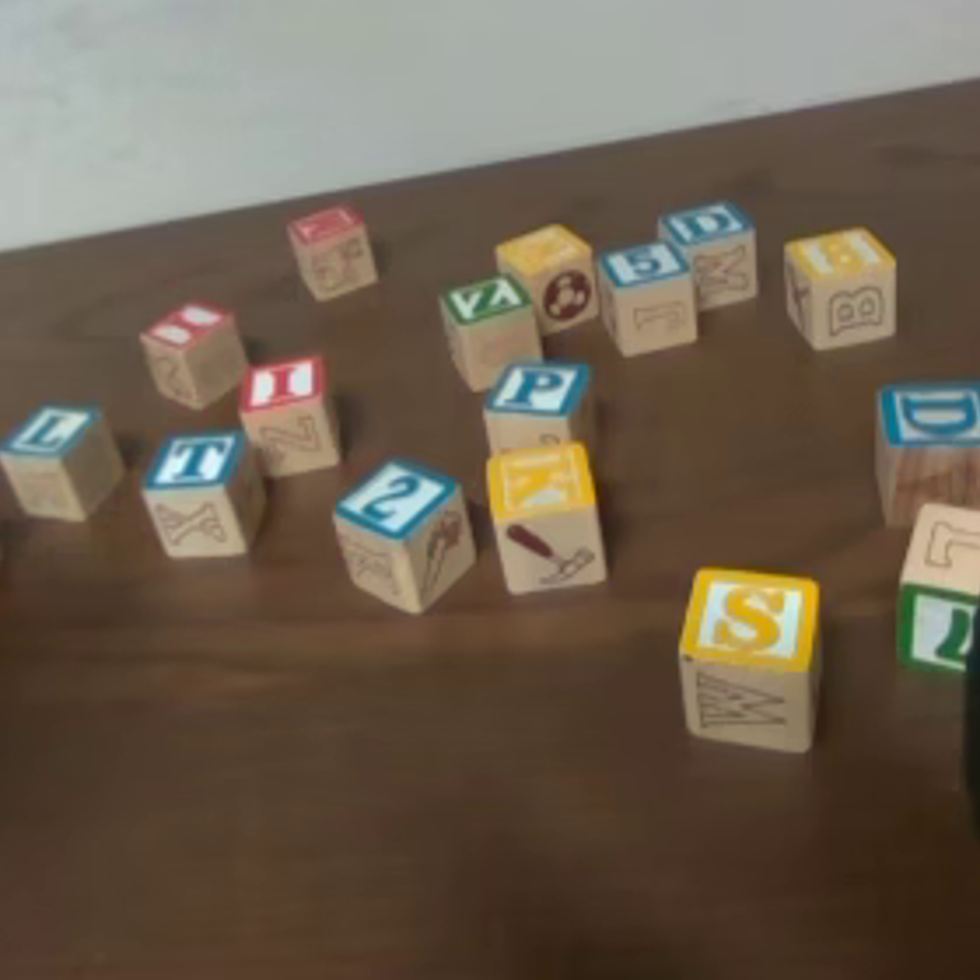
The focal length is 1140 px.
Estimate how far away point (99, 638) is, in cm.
36.2
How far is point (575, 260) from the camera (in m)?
0.44
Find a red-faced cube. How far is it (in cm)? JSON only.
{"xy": [288, 414], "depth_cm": 40.1}
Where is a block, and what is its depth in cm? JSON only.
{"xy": [754, 610], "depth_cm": 27.4}
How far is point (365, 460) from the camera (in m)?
0.41
